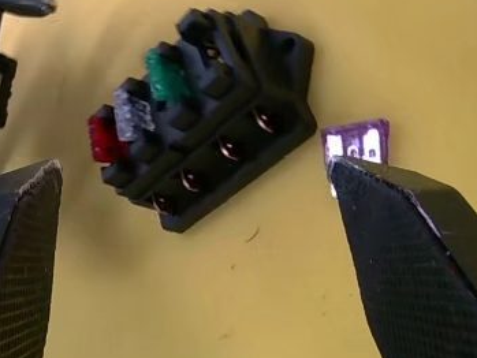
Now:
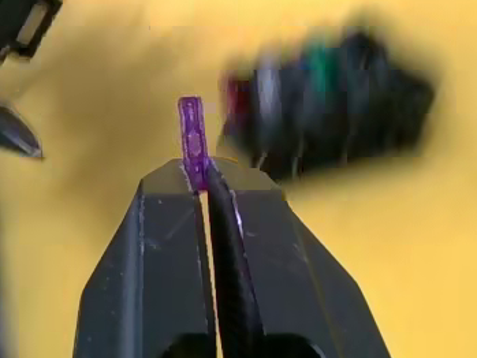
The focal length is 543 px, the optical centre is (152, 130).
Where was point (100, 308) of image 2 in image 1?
on the gripper
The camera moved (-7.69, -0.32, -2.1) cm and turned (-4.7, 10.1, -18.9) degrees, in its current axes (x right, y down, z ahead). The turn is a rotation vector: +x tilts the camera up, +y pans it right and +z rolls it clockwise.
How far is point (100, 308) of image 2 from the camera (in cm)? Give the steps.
In image 1: it moves with the camera, so can't triangulate
Depth ≈ 6.3 cm
